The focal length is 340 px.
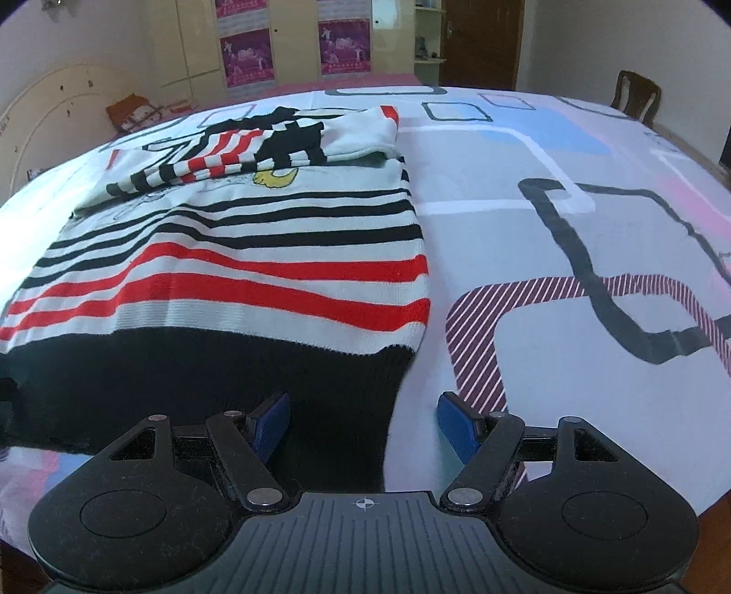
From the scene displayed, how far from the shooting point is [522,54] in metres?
2.359

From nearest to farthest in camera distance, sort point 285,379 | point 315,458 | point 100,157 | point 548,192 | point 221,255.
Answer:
point 315,458 → point 285,379 → point 221,255 → point 548,192 → point 100,157

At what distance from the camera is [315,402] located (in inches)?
6.51

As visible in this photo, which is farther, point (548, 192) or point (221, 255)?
point (548, 192)

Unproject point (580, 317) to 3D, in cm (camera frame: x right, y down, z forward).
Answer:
(14.7, 0.1, 20.1)

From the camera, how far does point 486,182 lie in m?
0.322

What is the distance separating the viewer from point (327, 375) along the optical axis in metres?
0.175

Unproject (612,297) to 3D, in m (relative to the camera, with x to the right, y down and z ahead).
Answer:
(0.189, -0.014, 0.212)

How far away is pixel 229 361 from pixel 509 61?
3708mm

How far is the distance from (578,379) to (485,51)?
138.22 inches

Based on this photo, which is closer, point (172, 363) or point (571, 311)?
point (172, 363)

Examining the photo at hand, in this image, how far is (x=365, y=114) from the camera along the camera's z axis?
444 mm

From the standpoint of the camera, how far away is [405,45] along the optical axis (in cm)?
203.0

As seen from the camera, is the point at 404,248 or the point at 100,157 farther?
the point at 100,157

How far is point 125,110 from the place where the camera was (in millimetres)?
1426

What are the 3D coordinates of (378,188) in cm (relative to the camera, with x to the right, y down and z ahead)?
(1.3, -11.8, 30.2)

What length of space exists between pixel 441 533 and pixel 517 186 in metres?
0.352

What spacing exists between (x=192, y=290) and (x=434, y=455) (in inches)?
6.84

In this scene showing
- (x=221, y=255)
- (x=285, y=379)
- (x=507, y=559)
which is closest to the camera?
(x=507, y=559)

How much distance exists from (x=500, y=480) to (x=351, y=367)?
12.2cm

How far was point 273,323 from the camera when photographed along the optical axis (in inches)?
7.57

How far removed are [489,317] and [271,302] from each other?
5.29 inches

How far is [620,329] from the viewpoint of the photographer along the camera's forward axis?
19.2cm
